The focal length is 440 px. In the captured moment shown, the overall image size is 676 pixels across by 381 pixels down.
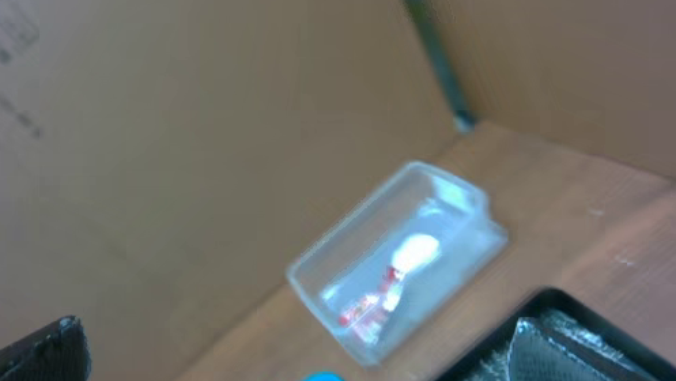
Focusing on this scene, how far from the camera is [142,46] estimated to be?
0.623 m

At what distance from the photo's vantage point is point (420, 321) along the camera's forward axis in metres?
0.711

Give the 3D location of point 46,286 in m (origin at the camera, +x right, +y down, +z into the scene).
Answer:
(-0.476, 0.158, 0.681)

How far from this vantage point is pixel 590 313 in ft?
1.898

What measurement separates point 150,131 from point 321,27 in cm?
33.6

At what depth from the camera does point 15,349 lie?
2.82 inches

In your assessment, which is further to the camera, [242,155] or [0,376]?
[242,155]

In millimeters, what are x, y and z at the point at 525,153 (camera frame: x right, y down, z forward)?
(349, -71, 859)

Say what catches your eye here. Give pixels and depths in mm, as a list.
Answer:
- cardboard wall [138, 140]: 671 mm

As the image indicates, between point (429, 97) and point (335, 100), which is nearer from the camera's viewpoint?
point (335, 100)

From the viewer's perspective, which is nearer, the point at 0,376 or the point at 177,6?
the point at 0,376

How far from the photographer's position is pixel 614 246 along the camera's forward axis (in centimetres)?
65.4

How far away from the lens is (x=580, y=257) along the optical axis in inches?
26.21

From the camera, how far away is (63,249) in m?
0.673

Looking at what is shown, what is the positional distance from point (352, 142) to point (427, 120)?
0.182 metres

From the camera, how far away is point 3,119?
569 mm

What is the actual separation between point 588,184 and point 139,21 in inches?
29.13

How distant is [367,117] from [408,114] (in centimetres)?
9.8
